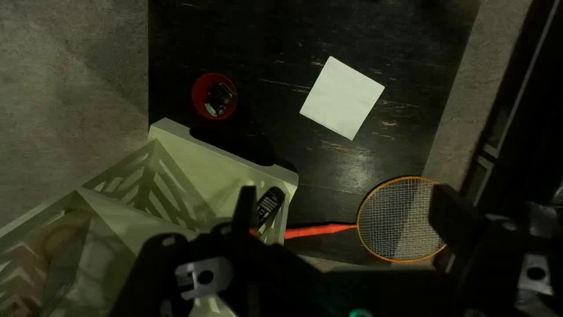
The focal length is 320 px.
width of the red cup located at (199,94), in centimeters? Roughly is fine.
Maybe 12 cm.
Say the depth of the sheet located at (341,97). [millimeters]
Its depth is about 864 mm.
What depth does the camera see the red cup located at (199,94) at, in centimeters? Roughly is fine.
Looks like 87 cm.
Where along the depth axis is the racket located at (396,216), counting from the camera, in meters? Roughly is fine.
It's about 0.98 m away.
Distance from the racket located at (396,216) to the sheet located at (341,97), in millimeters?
Around 401 mm, point to point.
